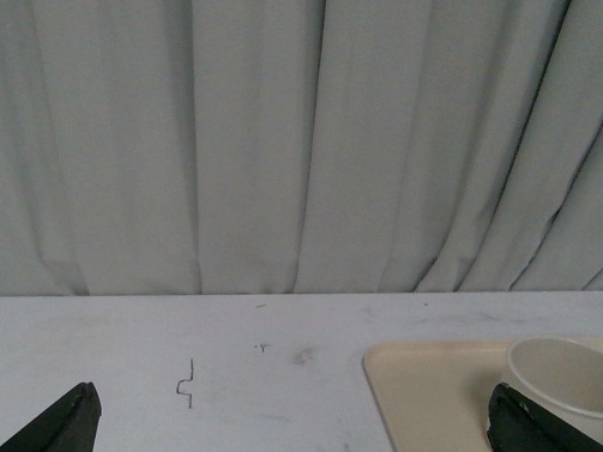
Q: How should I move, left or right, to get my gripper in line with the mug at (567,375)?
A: right
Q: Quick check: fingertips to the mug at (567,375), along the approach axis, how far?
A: 9.2 inches
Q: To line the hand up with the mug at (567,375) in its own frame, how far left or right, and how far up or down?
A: 10.6 inches to the right and 7.8 inches down
